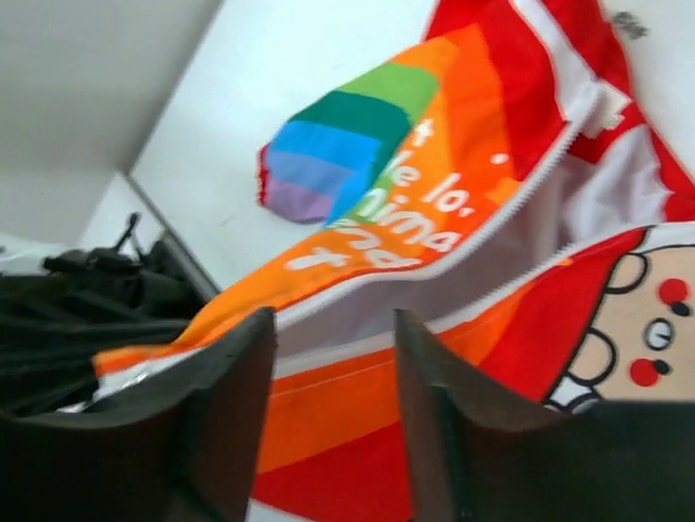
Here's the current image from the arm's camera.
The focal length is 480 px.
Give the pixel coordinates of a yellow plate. I don't see the yellow plate anywhere in the frame.
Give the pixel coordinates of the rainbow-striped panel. x=341, y=138
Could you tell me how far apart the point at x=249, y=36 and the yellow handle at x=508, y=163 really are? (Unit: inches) I can't tell, because I don't see any yellow handle.
